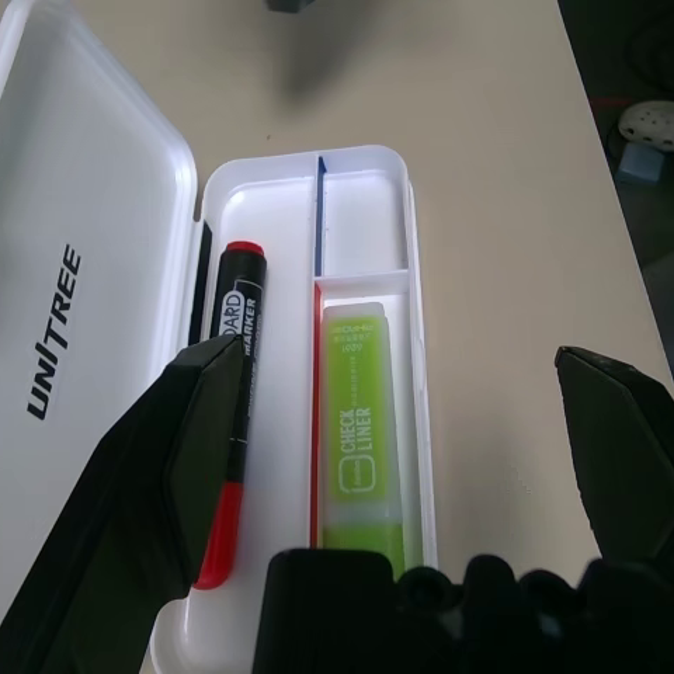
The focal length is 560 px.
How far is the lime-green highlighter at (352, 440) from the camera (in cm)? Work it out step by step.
Real span: about 2.4 cm
Edge pixels: (322, 443), (395, 438)
Span in the image = sqrt((395 - 322)^2 + (443 - 438)^2) = 73 px
Distance from the camera = focal length * real span / span in the image = 560 * 2.4 / 73 = 18.4 cm
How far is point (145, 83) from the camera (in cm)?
29.1
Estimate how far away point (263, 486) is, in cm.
19.1
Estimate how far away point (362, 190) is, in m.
0.241
